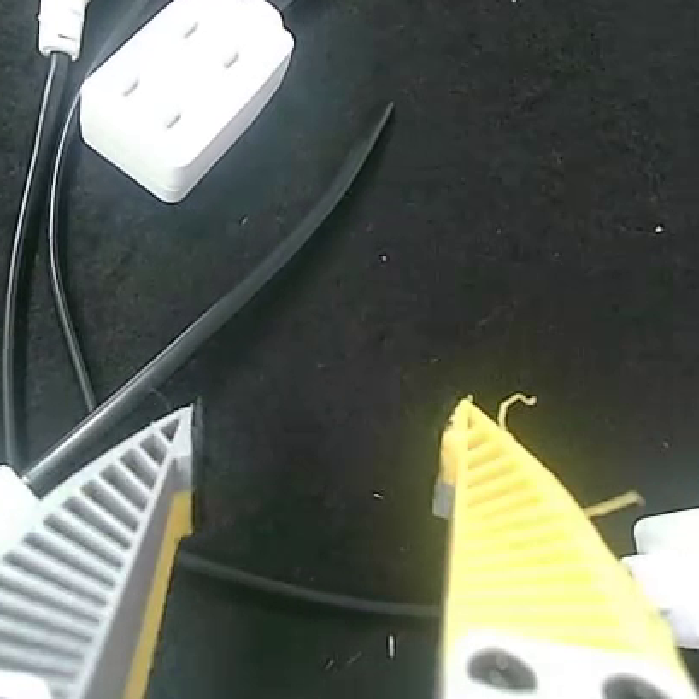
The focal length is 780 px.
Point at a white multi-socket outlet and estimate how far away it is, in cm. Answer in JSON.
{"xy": [178, 94], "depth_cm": 17.1}
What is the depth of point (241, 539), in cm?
16.0
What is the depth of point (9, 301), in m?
0.166
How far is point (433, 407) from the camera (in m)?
0.177
